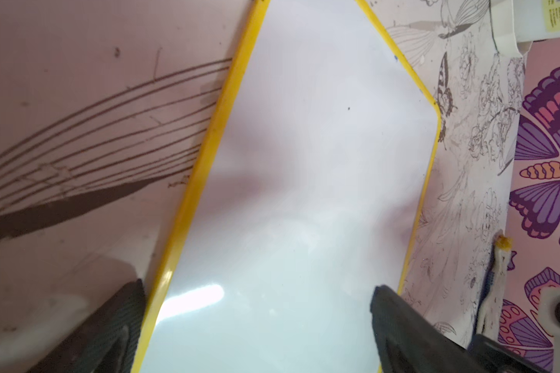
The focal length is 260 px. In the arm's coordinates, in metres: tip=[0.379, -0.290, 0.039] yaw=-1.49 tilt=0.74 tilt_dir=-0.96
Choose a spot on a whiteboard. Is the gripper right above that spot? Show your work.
Whiteboard: at (300, 209)
Spot straight below the gripper: (225, 269)
Gap right in the picture ≈ 0.045 m
Gap up in the picture ≈ 0.016 m
Picture right, in the arm's axes = (cos(yaw), sin(yaw)) = (cos(-1.49), sin(-1.49)) = (0.081, -0.997)
Picture up, in the arm's axes = (-sin(yaw), cos(yaw)) = (0.997, 0.081)
Move = gap right × picture right + gap up × picture up = 0.045 × (0.081, -0.997) + 0.016 × (0.997, 0.081) = (0.020, -0.044) m
Goal = tip + move = (0.379, -0.290) + (0.020, -0.044) = (0.399, -0.334) m
Distance to move = √(0.020² + (-0.044)²) = 0.048 m
Lined up (within 0.02 m)? 0.048 ≥ 0.02, so no
